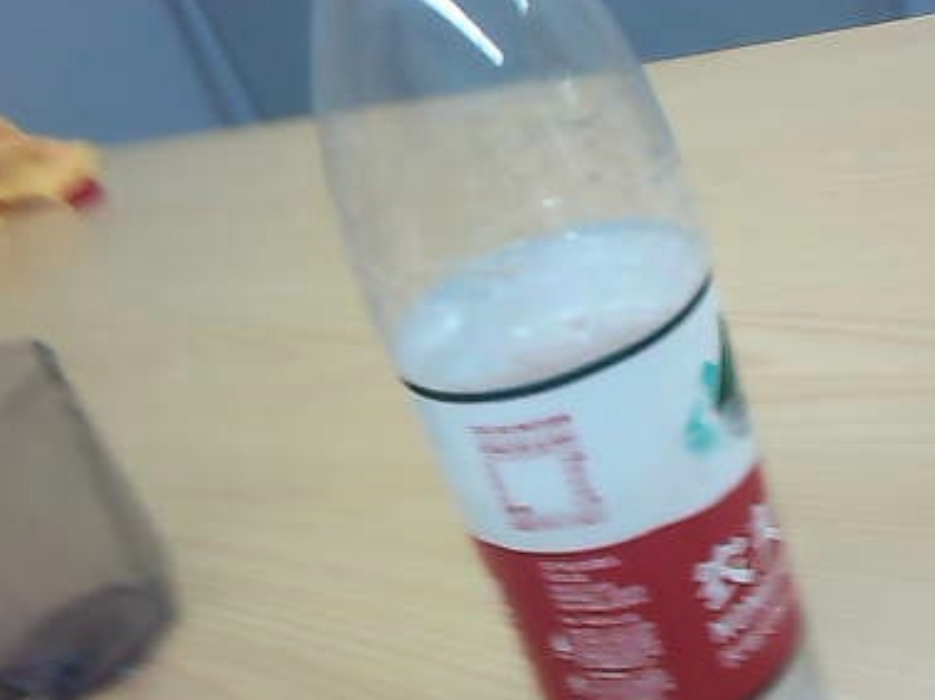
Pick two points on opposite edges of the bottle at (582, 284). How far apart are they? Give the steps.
Real span ≈ 5.9 cm
Edges: (387, 347), (704, 246)
Apparent span = sqrt((704 - 387)^2 + (347 - 246)^2) = 333 px
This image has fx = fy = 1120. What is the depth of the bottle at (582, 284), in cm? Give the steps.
Depth = focal length * real span / apparent span = 1120 * 5.9 / 333 = 19.8 cm
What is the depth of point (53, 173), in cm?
104.2
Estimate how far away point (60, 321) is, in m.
0.73
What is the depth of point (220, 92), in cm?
247.6
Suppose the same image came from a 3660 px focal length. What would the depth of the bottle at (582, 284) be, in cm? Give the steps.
Depth = focal length * real span / apparent span = 3660 * 5.9 / 333 = 64.8 cm
